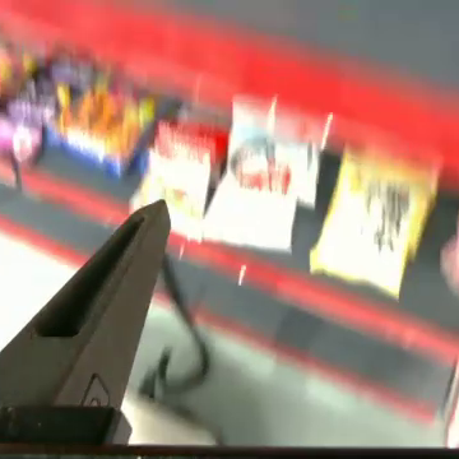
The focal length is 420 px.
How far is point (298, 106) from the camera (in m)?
0.244
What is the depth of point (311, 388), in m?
1.019
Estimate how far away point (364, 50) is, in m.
0.231
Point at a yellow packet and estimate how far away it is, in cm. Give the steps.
Position in the image: (366, 246)
Edges: (329, 210), (418, 240)
Apparent size = √((418 − 329)² + (240 − 210)²) = 94 px
Real size ≈ 14.1 cm
Depth = focal length × real size / apparent size = 420 × 14.1 / 94 = 63.0 cm
